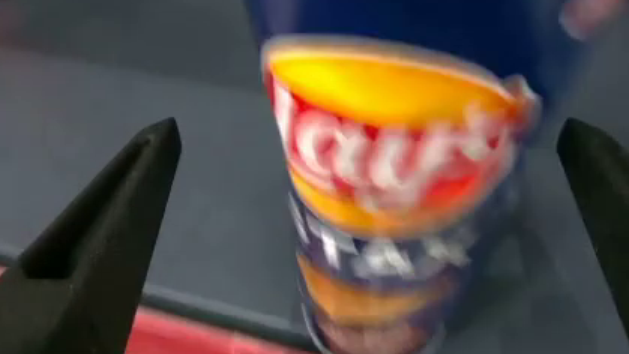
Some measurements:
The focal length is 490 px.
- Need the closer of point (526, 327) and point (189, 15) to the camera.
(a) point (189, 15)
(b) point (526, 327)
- (b)
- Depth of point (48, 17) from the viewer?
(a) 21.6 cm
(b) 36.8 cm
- (b)
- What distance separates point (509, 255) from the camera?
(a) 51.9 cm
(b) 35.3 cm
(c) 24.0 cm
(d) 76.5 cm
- (c)
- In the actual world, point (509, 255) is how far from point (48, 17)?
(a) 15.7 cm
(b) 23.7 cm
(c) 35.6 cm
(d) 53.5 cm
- (c)
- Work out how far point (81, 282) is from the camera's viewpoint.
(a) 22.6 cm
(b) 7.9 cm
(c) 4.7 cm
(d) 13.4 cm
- (b)
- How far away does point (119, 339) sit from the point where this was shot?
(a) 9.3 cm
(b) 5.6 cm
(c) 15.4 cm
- (a)
